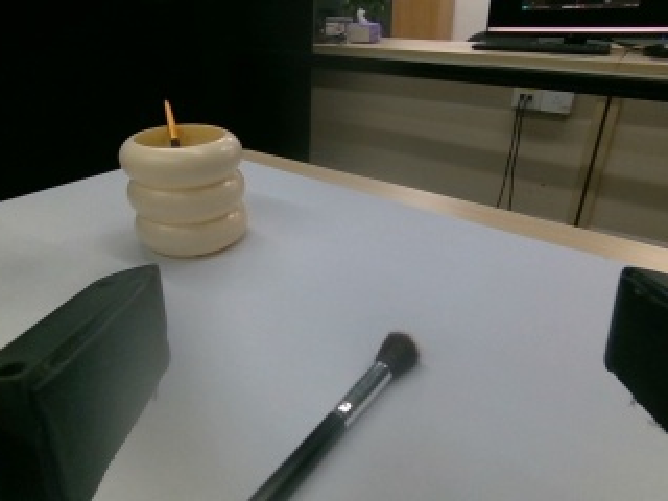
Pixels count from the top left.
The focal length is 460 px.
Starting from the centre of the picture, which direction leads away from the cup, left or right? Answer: Right
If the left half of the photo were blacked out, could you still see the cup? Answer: No
